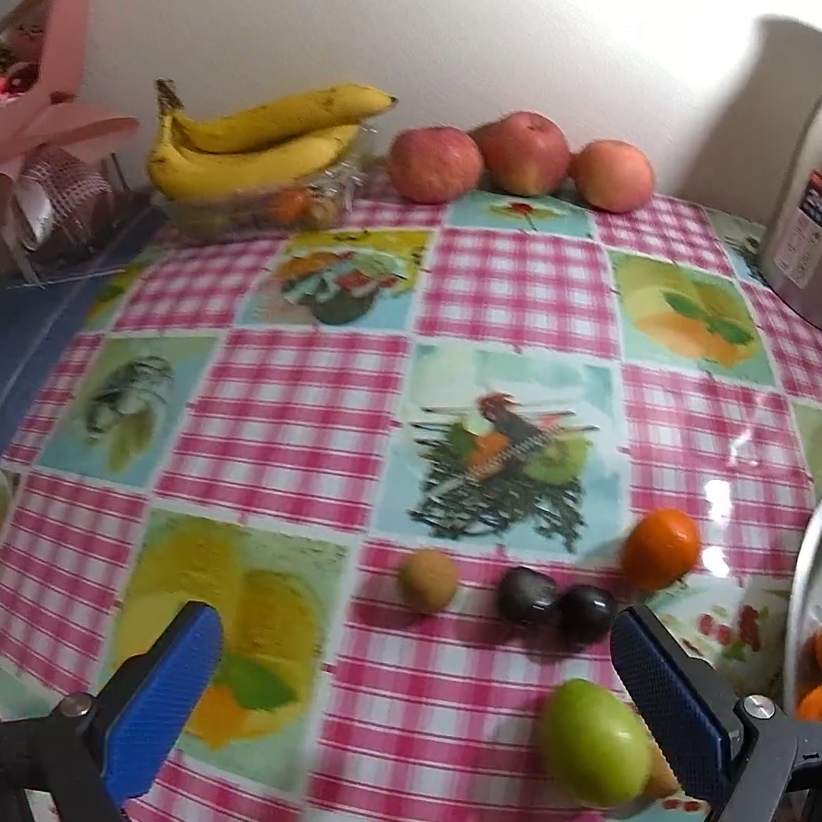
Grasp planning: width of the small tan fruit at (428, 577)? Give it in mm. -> 24 mm
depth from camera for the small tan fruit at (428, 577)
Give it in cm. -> 18.0 cm
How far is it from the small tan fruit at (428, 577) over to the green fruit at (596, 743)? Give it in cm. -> 9.0 cm
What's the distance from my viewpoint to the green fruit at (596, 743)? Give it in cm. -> 13.1 cm
